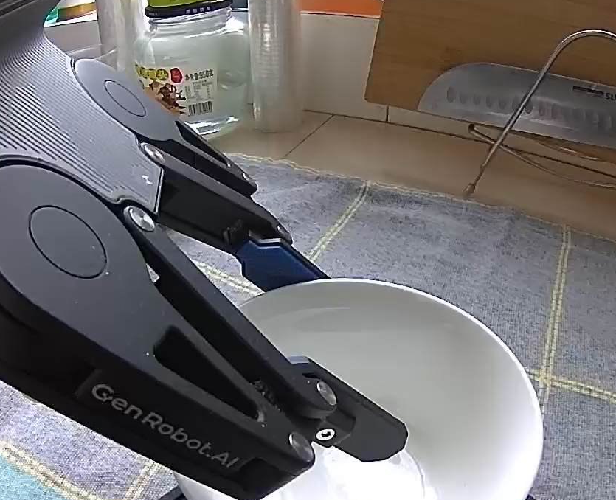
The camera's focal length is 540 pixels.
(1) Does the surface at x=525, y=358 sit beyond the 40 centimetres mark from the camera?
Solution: no
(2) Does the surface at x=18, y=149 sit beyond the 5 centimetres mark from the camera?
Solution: yes
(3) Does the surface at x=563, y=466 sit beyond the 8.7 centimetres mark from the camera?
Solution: yes
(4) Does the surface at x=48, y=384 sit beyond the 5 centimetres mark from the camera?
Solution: yes
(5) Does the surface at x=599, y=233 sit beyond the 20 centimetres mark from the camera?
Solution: yes
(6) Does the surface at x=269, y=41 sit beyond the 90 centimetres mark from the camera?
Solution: no
